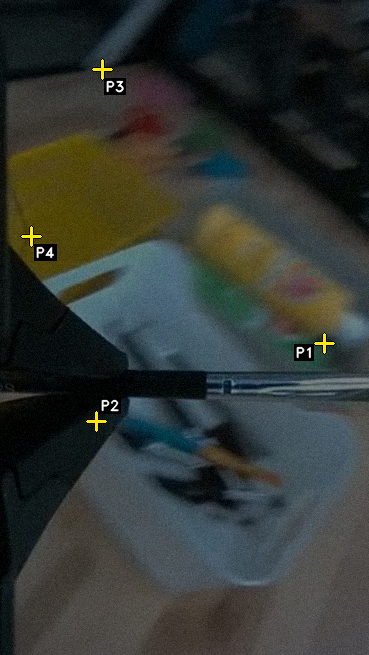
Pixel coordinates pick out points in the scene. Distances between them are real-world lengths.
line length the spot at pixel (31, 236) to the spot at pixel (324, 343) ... 0.258 meters.
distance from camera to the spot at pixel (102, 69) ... 0.624 meters.
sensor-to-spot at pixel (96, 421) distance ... 0.087 meters.
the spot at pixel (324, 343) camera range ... 0.377 meters.
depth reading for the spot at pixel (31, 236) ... 0.386 meters.
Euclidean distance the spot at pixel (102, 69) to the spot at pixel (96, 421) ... 0.654 meters.
